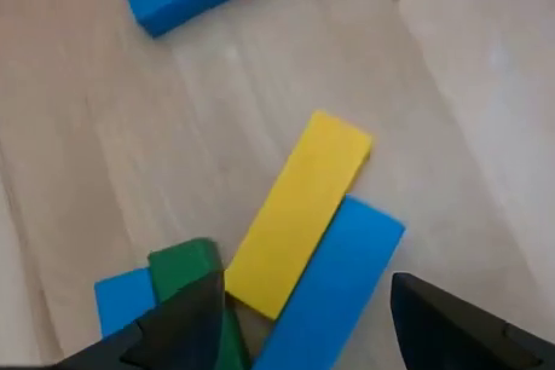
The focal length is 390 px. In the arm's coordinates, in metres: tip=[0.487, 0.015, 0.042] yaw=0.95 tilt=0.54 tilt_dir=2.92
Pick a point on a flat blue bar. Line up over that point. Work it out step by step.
Flat blue bar: at (328, 300)
Going straight down, the gripper lands at: (320, 283)
Error right in the image: about 0.003 m
Error up in the image: about -0.005 m
Image right, in the arm's axes = (cos(yaw), sin(yaw)) = (cos(0.95), sin(0.95)) = (0.582, 0.813)
Image up, in the arm's axes = (-sin(yaw), cos(yaw)) = (-0.813, 0.582)
Move = error right * image right + error up * image up = 0.003 * (0.582, 0.813) + (-0.005) * (-0.813, 0.582) = (0.006, 0.000) m
New position = tip + move = (0.487, 0.015) + (0.006, 0.000) = (0.493, 0.015) m
Distance to move = sqrt(0.006^2 + 0.000^2) = 0.006 m
Lined up to begin with (within 0.02 m)? 0.006 < 0.02, so yes
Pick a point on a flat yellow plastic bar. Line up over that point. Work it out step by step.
Flat yellow plastic bar: at (298, 213)
Going straight down, the gripper lands at: (320, 283)
Error right in the image: about -0.008 m
Error up in the image: about 0.025 m
Image right, in the arm's axes = (cos(yaw), sin(yaw)) = (cos(0.95), sin(0.95)) = (0.582, 0.813)
Image up, in the arm's axes = (-sin(yaw), cos(yaw)) = (-0.813, 0.582)
Move = error right * image right + error up * image up = -0.008 * (0.582, 0.813) + 0.025 * (-0.813, 0.582) = (-0.025, 0.008) m
New position = tip + move = (0.487, 0.015) + (-0.025, 0.008) = (0.462, 0.023) m
Distance to move = sqrt((-0.025)^2 + 0.008^2) = 0.026 m
Lined up to begin with (within 0.02 m)? 0.026 >= 0.02, so no
